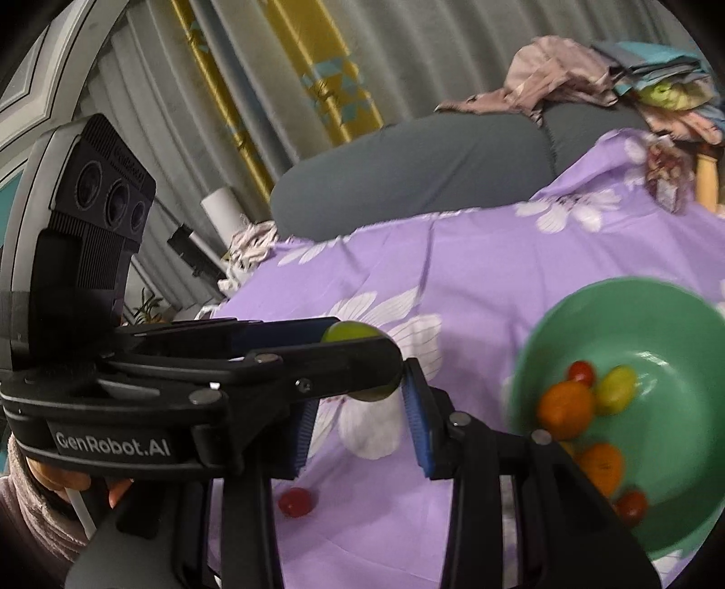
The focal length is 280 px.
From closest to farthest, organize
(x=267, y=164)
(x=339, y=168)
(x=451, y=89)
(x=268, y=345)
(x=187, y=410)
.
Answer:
1. (x=187, y=410)
2. (x=268, y=345)
3. (x=339, y=168)
4. (x=451, y=89)
5. (x=267, y=164)

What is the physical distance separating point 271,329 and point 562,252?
367mm

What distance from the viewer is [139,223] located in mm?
107

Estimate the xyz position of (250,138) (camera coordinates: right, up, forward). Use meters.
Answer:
(-0.516, 0.712, 1.036)

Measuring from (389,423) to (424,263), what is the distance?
25.3 cm

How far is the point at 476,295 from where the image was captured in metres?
0.32

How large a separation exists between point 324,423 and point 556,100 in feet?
2.37

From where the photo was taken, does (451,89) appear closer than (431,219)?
No

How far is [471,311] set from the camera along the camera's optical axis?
0.27 metres

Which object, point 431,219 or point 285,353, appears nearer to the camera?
point 285,353

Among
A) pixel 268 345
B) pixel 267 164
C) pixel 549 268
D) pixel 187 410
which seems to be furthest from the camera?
pixel 267 164

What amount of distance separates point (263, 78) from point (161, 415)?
1.25 m

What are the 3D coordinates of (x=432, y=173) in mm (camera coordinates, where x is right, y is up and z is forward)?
(149, 267, 553)

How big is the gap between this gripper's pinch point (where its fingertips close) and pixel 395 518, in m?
0.14

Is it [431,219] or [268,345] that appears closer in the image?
[268,345]

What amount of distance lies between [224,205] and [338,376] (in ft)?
4.31

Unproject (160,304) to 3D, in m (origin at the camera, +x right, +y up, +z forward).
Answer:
(-1.859, -0.079, 2.031)

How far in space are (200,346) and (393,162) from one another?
0.59m

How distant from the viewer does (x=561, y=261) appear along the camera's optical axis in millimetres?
295

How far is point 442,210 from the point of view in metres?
0.58

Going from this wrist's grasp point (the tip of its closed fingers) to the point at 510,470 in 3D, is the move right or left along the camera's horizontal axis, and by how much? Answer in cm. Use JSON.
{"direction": "right", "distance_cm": 4.1}

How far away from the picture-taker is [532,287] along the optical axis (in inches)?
11.39

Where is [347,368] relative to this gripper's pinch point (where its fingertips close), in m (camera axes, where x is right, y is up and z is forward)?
(-0.006, 0.015, -0.048)

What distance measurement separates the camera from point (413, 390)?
93 mm

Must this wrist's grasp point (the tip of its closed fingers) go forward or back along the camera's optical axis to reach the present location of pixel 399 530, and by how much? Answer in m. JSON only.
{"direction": "forward", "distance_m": 0.019}

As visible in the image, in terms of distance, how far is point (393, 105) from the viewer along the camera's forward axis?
0.85m

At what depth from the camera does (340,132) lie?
94.0 cm
